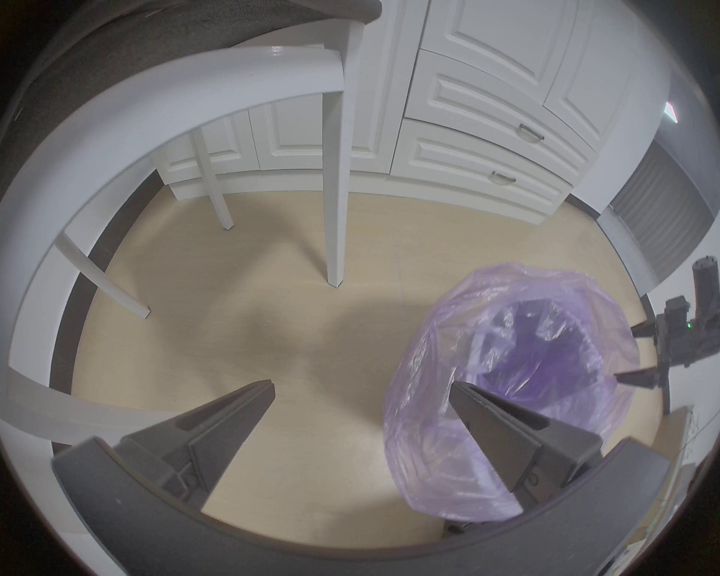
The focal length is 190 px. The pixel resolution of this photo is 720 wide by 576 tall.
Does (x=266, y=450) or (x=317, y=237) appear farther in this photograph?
(x=317, y=237)

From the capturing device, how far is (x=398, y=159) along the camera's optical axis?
0.50 m

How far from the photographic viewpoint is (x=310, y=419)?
290 millimetres

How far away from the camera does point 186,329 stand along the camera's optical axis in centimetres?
33.3

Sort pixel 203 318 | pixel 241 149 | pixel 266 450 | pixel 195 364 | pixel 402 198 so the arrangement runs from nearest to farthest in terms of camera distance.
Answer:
pixel 266 450, pixel 195 364, pixel 203 318, pixel 241 149, pixel 402 198

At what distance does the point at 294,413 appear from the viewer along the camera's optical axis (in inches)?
11.44

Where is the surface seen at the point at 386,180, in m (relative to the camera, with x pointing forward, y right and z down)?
(0.573, 0.087, -0.352)

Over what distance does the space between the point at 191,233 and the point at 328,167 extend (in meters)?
0.55

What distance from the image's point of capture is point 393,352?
0.37 meters

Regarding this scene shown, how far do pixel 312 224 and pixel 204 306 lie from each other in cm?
34.5

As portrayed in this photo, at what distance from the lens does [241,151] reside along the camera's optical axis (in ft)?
1.43

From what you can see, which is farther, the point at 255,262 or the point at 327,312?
the point at 255,262

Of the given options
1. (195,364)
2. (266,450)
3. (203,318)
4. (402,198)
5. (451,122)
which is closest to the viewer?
(266,450)

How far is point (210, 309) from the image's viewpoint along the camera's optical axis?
0.36 meters

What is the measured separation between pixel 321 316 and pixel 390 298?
155mm

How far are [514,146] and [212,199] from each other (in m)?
0.88

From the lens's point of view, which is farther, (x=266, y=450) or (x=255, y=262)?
(x=255, y=262)

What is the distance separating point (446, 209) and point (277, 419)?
767 mm

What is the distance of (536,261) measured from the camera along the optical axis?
1.859 feet

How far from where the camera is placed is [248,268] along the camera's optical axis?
42.6 cm

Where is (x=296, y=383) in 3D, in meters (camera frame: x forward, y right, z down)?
(0.318, -0.113, 0.167)

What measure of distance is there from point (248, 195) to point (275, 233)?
0.24 metres

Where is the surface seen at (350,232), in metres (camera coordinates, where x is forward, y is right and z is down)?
(0.517, -0.025, -0.155)
